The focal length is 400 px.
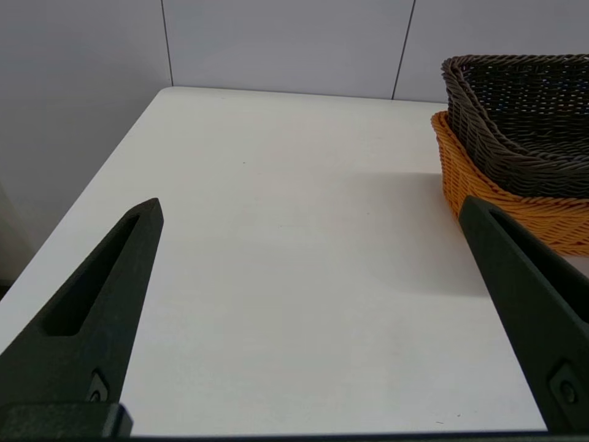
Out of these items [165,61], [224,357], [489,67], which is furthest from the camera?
[165,61]

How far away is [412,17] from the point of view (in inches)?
24.94

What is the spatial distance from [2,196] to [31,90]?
39.2 centimetres

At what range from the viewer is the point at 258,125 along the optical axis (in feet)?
1.988

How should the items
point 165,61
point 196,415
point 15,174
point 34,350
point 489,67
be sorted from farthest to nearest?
point 15,174 → point 165,61 → point 489,67 → point 196,415 → point 34,350

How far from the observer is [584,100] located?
49.7cm

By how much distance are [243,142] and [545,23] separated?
1.714 ft

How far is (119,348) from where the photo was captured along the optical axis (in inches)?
3.30

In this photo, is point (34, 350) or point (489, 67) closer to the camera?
point (34, 350)

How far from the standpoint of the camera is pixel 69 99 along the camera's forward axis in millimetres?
725

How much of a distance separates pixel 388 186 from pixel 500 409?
285 millimetres

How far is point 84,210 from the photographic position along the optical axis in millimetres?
414

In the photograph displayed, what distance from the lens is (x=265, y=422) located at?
10.46 inches

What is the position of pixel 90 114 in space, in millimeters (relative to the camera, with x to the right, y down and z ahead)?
(-389, -202, 745)

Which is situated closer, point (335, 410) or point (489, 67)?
point (335, 410)

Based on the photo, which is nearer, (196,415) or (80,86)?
(196,415)

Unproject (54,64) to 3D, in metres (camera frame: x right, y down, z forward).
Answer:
(-0.420, -0.274, 0.684)

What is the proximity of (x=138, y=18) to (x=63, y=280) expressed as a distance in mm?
483

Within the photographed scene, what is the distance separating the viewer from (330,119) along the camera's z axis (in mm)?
642

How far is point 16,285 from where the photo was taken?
32.8 cm

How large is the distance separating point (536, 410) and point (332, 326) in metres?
0.160

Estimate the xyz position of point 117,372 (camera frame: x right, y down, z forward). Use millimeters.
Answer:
(-38, 32, 83)

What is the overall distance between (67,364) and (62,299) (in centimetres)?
1.7
